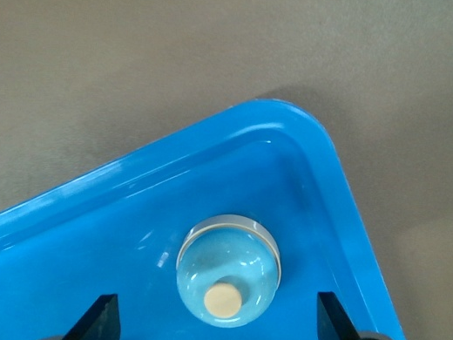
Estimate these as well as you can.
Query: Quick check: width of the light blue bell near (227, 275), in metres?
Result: 0.059
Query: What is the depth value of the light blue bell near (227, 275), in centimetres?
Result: 17.8
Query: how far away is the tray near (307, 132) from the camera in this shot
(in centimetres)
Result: 16.5
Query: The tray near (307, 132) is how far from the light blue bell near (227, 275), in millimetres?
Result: 84
